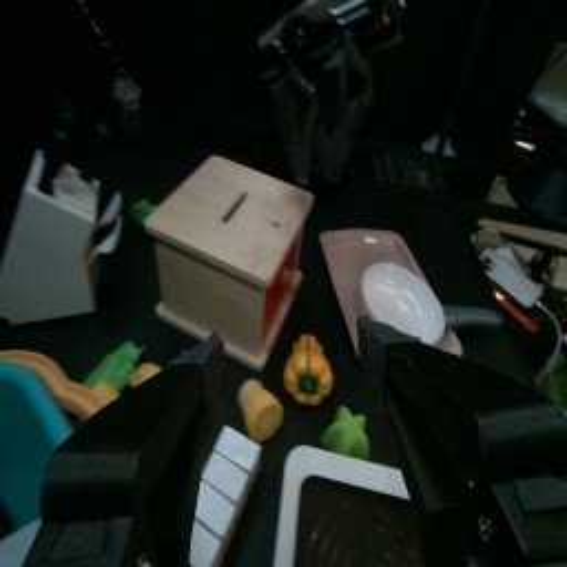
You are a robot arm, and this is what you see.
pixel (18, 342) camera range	391 millimetres.
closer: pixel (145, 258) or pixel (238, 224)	Pixel (238, 224).
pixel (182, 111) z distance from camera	789 millimetres.
